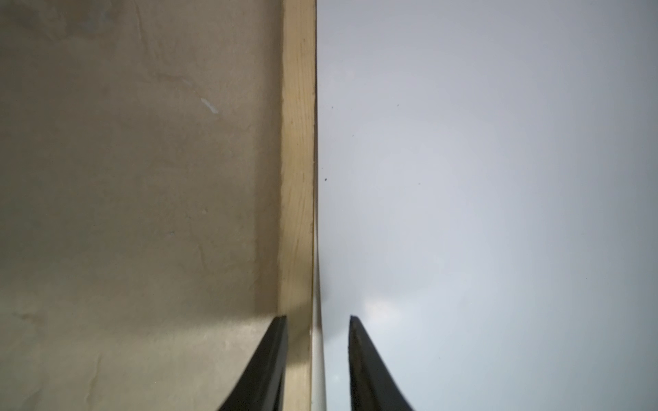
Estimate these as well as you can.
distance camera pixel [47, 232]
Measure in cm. 10.3 cm.
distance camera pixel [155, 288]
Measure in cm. 11.2 cm.
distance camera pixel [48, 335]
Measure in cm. 10.4 cm.
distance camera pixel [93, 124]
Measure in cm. 10.5 cm.
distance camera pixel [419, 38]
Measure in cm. 12.8 cm.
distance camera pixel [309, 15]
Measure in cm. 11.6 cm.
